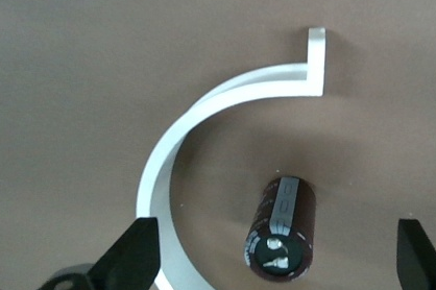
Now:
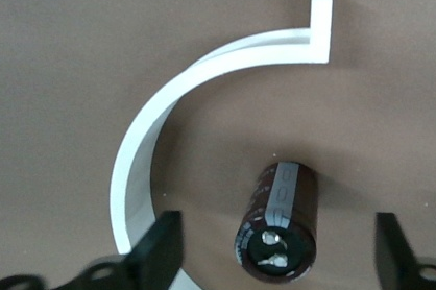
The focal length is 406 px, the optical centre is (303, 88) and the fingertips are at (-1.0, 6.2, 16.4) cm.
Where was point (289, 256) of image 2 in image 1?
[290, 259]
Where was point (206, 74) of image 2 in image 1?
[216, 106]
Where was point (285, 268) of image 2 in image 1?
[286, 269]
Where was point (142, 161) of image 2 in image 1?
[163, 177]
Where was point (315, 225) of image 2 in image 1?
[312, 233]
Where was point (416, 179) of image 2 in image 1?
[401, 192]
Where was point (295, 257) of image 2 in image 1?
[295, 259]
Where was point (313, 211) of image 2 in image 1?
[310, 220]
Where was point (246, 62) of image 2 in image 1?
[251, 95]
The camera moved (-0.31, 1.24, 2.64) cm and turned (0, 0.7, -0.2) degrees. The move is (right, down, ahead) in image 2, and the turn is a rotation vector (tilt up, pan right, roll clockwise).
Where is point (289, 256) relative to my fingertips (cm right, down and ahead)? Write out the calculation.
Same point in image 1: (290, 259)
Lens distortion: small
Without the rotation = (290, 259) rotated by (0, -0.7, 0.2) degrees = (284, 259)
Shift in x = 284 - 289 = -5 px, too small to triangulate
Depth ≈ 14.5 cm
Right of the camera = (x - centre x) · depth / focal length = (289 - 303) · 14.5 / 406 = -0.5 cm
Down from the camera = (y - centre y) · depth / focal length = (256 - 88) · 14.5 / 406 = 6.0 cm
Offset = (right, down, depth) - fingertips = (-0.5, 6.0, 14.5) - (-1.0, 6.2, 16.4) = (0.5, -0.2, -1.9) cm
Would closing now pinch that exact spot? yes
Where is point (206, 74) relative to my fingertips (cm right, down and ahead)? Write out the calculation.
Same point in image 1: (216, 106)
Lens distortion: small
Without the rotation = (216, 106) rotated by (0, -0.7, 0.2) degrees = (211, 106)
Shift in y = 106 - 74 = 32 px
Pixels from centre = 106 - 88 = 18 px
Depth = (focal length · move down - pixels from centre · move ahead) / shift = (406 · 1.24 - 18 · 2.64) / 32 = (503.44 - 47.52) / 32 = 455.92 / 32 = 14.2 cm
Right of the camera = (x - centre x) · depth / focal length = (206 - 303) · 14.2 / 406 = -3.4 cm
Down from the camera = (y - centre y) · depth / focal length = (74 - 88) · 14.2 / 406 = -0.5 cm
Offset = (right, down, depth) - fingertips = (-3.4, -0.5, 14.2) - (-1.0, 6.2, 16.4) = (-2.4, -6.7, -2.2) cm
Would closing now pinch that exact spot? no
